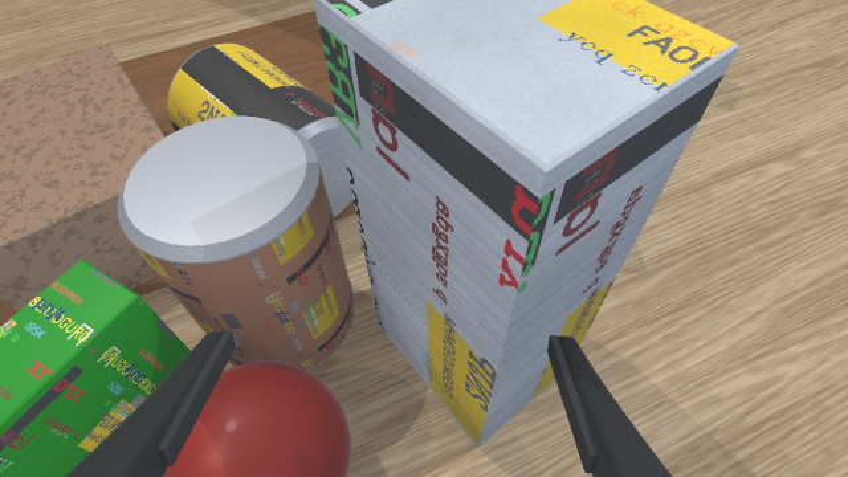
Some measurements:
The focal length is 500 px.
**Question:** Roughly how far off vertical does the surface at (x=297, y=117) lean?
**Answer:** approx. 88 degrees

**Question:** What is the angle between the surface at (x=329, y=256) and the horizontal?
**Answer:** approx. 90 degrees

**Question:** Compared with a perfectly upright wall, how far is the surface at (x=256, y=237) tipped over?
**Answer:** approx. 46 degrees

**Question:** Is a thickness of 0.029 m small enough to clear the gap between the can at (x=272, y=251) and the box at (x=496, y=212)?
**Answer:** no

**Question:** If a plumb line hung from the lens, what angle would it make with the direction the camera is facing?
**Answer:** approx. 37 degrees

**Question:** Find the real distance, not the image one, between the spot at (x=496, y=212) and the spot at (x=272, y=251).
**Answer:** approx. 0.097 m

